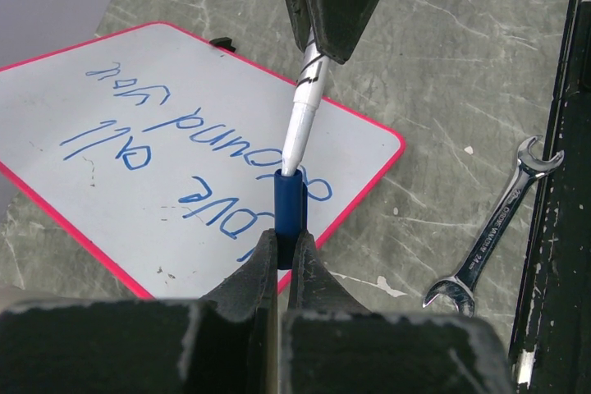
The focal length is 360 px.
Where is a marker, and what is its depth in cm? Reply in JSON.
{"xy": [316, 61], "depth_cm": 12.6}
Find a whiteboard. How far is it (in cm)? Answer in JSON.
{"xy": [127, 125], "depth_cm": 35.8}
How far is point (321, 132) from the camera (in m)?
0.38
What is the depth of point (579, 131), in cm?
36.7
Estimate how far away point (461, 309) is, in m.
0.35
